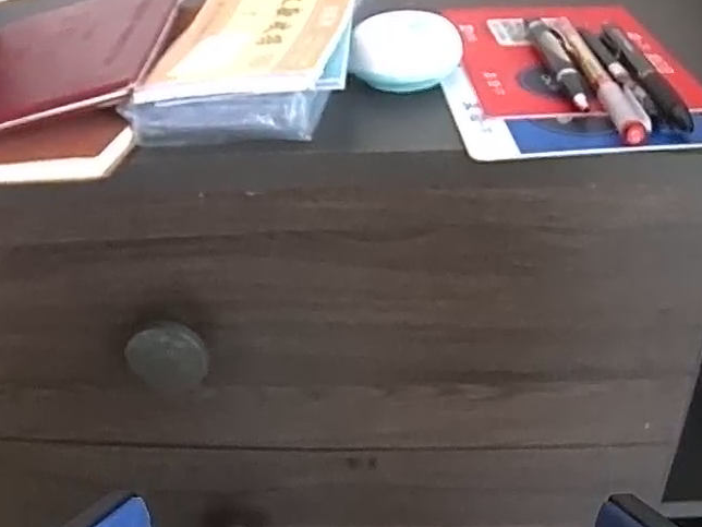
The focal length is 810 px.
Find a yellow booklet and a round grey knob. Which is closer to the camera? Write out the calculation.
Yellow booklet: pixel (264, 32), depth ≈ 36.2 cm
Round grey knob: pixel (168, 356), depth ≈ 39.9 cm
Comparison: 36.2 < 39.9
Closer to the camera: yellow booklet
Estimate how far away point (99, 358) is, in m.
0.426
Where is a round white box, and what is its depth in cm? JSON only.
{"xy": [406, 50], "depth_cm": 37.1}
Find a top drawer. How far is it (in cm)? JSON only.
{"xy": [237, 332], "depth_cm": 40.6}
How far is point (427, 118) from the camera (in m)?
0.354
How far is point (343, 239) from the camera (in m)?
0.365
